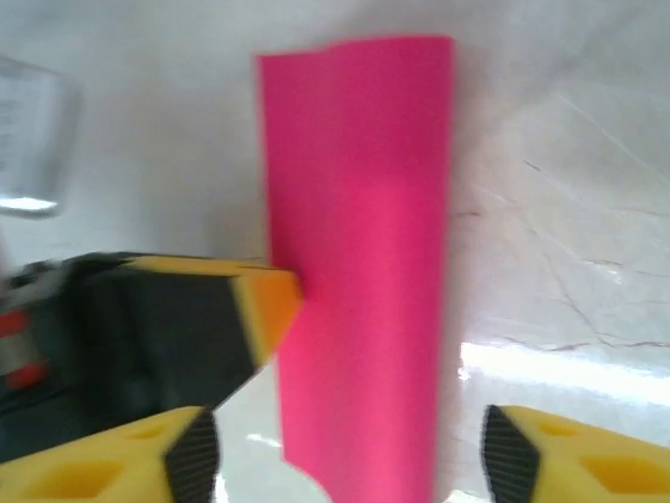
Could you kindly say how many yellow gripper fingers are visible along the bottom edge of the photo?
There are two yellow gripper fingers along the bottom edge.
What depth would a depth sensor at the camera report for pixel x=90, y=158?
9.4 in
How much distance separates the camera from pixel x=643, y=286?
5.4 in
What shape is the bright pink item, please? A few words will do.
A long, narrow rectangle
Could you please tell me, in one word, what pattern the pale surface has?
Marbled
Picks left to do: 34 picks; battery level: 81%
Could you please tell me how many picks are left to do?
There are 34 picks left to do.
